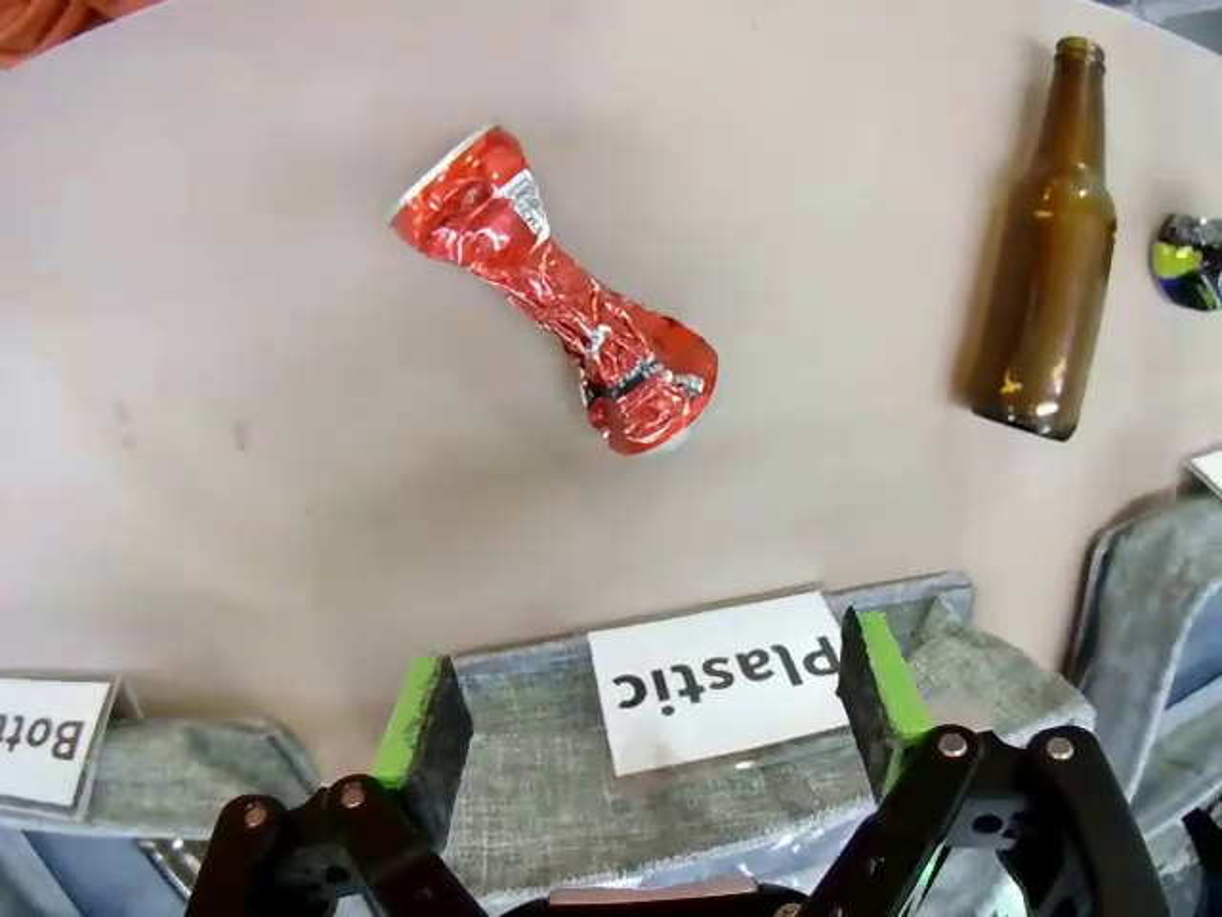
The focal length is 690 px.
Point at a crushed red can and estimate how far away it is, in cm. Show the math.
Pixel: (472, 214)
Opposite edges: (437, 167), (692, 422)
Apparent size = sqrt((692 - 437)^2 + (422 - 167)^2) = 361 px
Real size: about 11.5 cm
Distance = focal length * real size / apparent size = 690 * 11.5 / 361 = 22.0 cm
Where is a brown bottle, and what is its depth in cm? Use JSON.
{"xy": [1045, 310], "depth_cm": 24.7}
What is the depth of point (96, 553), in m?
0.25
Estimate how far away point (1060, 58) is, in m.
0.23
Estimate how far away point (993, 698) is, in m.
0.24
